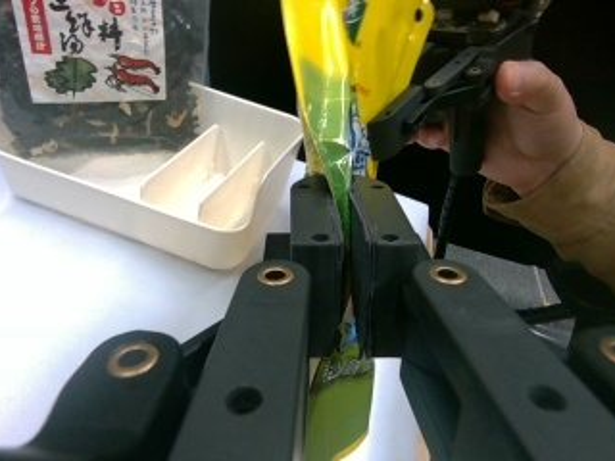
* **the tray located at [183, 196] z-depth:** 15.1 inches
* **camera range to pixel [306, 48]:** 4.3 inches
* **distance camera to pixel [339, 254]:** 3.4 inches
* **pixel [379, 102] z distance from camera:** 8.1 inches
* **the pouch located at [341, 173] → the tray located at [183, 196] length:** 11.8 inches
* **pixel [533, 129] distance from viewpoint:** 10.4 inches
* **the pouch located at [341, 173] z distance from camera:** 4.4 inches
